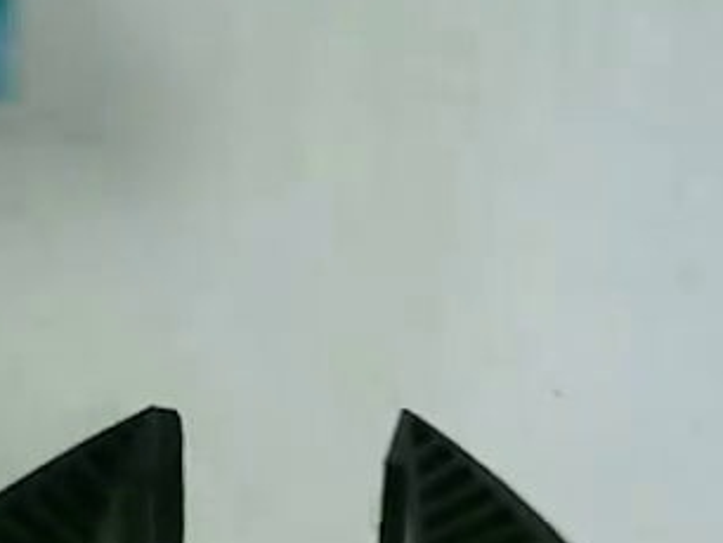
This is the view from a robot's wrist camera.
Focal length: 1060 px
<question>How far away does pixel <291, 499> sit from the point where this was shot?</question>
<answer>approx. 18.8 cm</answer>
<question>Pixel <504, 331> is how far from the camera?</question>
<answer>approx. 18.2 cm</answer>
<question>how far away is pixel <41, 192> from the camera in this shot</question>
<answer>approx. 16.6 cm</answer>
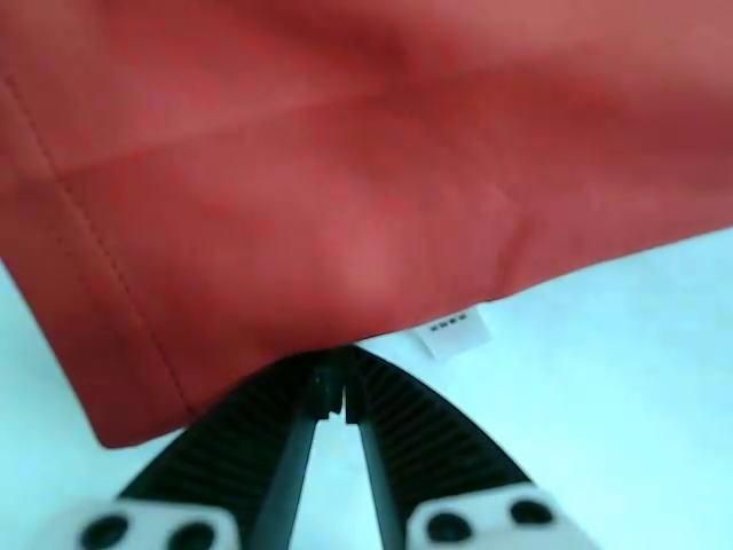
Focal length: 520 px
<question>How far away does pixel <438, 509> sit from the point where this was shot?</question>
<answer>approx. 7.5 cm</answer>
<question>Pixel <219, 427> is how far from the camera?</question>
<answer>approx. 9.8 cm</answer>
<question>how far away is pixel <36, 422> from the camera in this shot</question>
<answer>approx. 12.3 cm</answer>
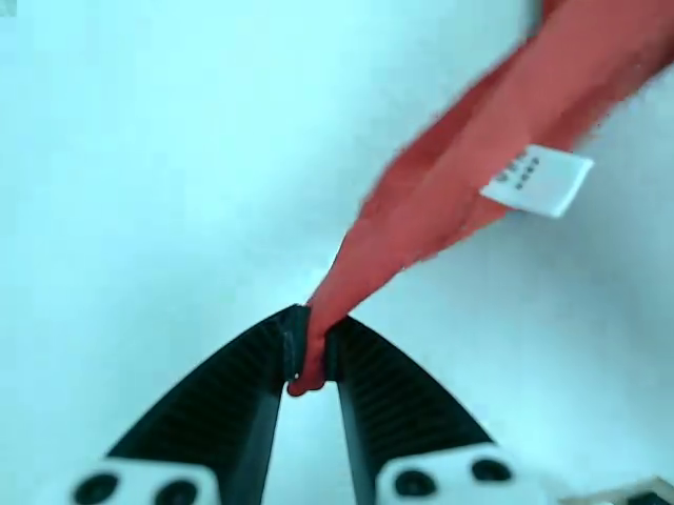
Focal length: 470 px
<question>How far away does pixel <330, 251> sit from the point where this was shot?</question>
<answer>approx. 30.6 cm</answer>
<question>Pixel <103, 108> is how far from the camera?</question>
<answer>approx. 36.0 cm</answer>
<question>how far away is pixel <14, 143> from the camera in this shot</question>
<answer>approx. 38.7 cm</answer>
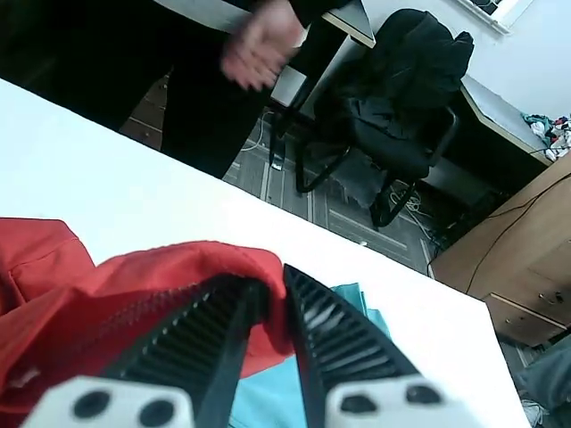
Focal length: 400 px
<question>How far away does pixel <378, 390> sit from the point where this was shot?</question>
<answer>approx. 7.8 cm</answer>
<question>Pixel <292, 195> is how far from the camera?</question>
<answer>approx. 176.5 cm</answer>
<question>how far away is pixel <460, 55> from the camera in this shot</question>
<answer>approx. 173.8 cm</answer>
